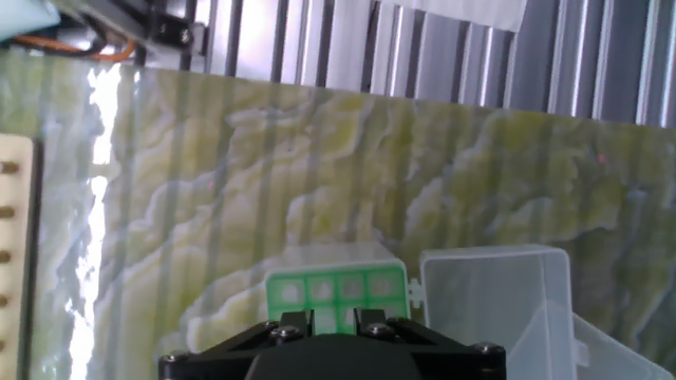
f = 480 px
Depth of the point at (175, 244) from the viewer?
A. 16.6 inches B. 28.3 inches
A
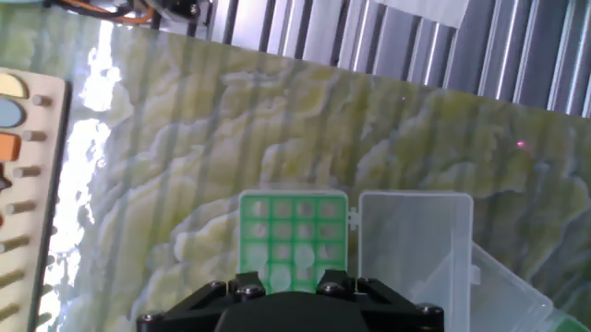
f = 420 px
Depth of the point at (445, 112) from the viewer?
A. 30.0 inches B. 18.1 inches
B
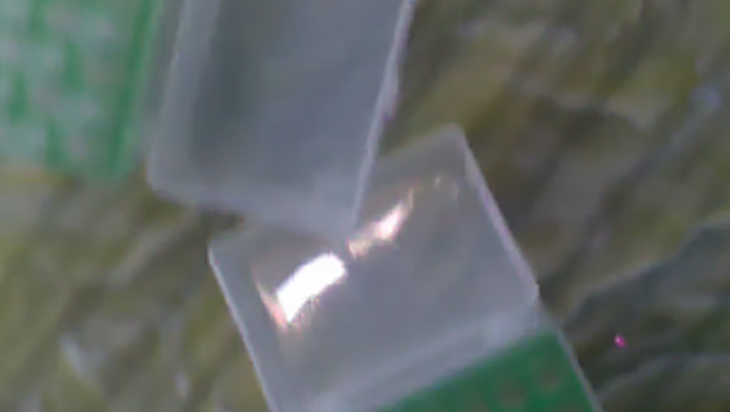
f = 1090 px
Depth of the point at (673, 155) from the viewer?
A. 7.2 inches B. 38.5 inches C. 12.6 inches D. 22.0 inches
D
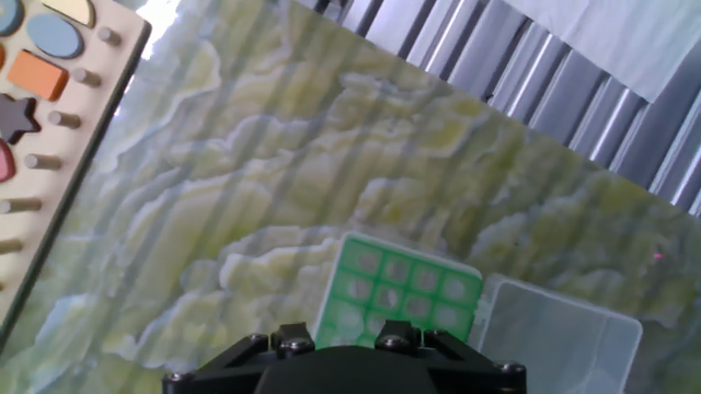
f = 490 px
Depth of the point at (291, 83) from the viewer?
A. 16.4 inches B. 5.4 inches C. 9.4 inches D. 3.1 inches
A
